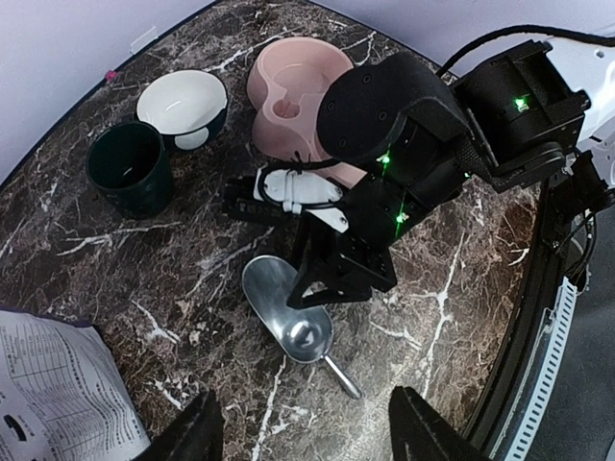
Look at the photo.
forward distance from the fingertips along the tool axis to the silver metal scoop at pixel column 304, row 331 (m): 0.19
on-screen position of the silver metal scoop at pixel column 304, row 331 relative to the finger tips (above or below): above
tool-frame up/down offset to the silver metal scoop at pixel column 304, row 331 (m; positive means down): 0.13
